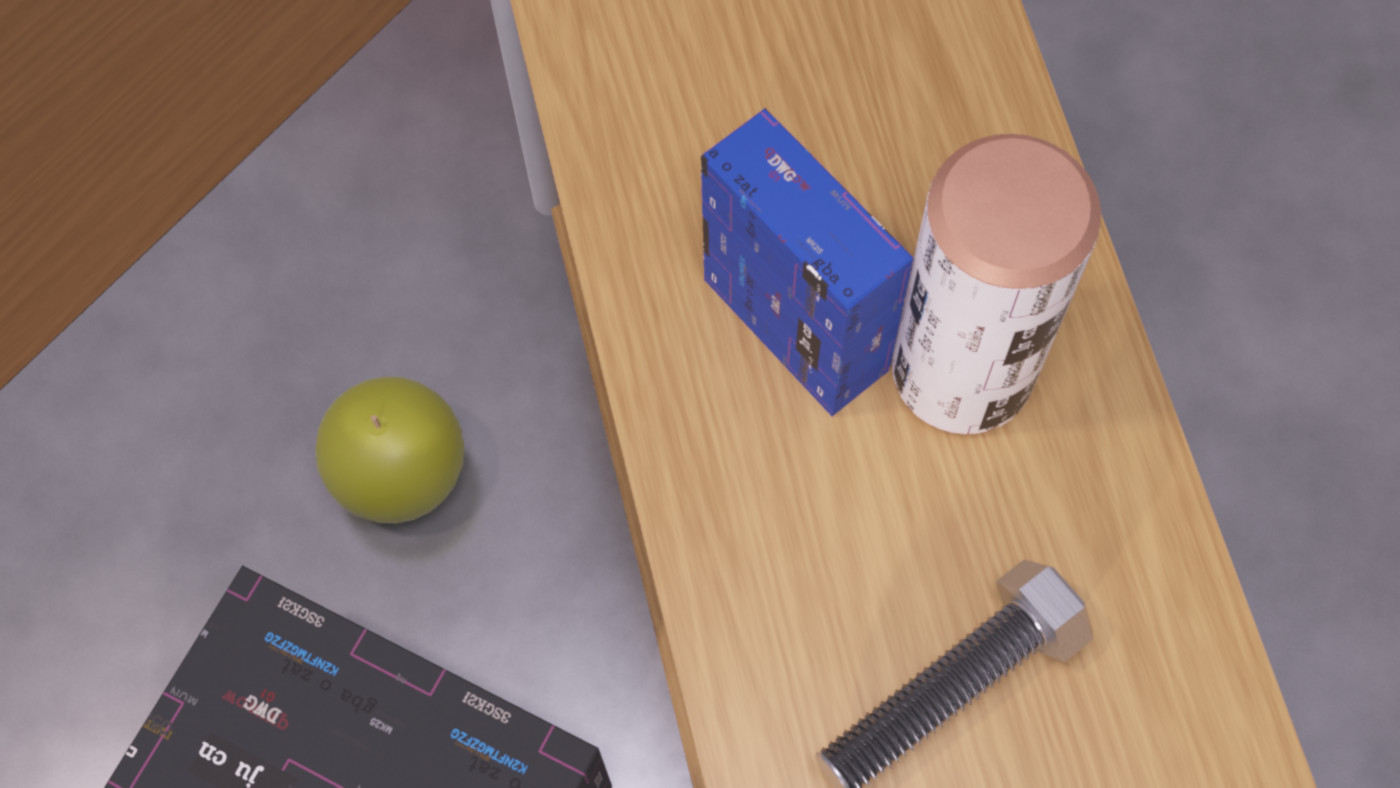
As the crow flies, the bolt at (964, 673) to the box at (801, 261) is 0.150 metres.
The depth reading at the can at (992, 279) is 0.535 metres.
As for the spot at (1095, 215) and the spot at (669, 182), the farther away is the spot at (669, 182).
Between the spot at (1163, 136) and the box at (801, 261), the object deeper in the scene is the spot at (1163, 136).
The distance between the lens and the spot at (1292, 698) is 0.816 metres.
